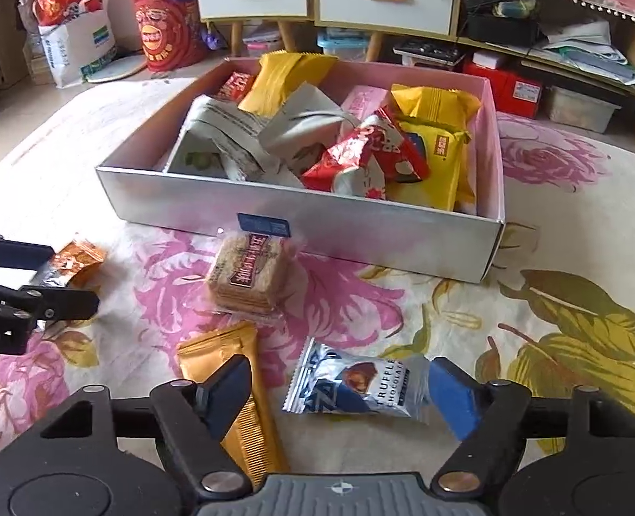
Prompt: Which is the more distant of the silver box @ (212, 204) and the surface at (592, 88)?
Response: surface at (592, 88)

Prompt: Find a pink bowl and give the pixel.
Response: Not in this picture

Prompt: Say the depth of the surface at (18, 396). Report lengths in mm. Digits only.
Response: 177

